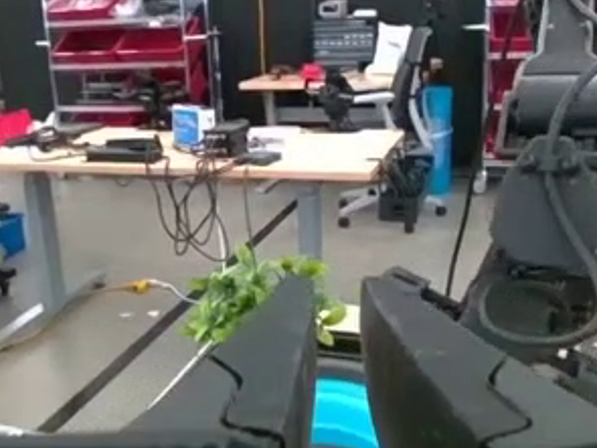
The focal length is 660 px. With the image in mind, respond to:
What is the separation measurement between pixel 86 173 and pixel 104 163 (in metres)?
0.071

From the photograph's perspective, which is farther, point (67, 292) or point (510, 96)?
point (67, 292)

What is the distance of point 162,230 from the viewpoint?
3.830 m

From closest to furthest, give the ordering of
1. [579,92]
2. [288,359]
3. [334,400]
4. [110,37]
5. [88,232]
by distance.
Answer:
[288,359] → [579,92] → [334,400] → [88,232] → [110,37]

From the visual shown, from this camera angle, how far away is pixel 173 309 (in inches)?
112.59

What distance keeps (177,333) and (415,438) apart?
266.2 centimetres

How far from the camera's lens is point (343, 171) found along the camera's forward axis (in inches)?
76.77

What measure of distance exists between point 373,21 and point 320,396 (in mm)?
3706

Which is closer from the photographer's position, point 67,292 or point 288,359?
point 288,359

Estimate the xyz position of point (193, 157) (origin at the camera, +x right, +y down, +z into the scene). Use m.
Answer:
(-0.355, -0.225, 2.192)

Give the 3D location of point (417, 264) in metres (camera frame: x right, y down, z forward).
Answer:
(0.574, 0.193, 3.205)

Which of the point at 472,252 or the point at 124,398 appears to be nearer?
the point at 124,398

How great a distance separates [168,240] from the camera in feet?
11.971

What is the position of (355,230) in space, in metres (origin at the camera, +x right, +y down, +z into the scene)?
(0.313, 0.031, 3.696)

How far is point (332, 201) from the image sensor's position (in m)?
4.094

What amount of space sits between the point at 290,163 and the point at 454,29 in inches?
98.87

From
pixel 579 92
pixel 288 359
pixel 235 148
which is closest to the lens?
pixel 288 359

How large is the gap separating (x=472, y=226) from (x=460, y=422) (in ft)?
12.196

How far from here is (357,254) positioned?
334.1 centimetres

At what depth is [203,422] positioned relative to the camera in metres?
0.061

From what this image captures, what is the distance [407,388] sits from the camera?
0.081m

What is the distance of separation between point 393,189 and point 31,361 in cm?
151.3

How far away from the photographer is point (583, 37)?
50.9 centimetres
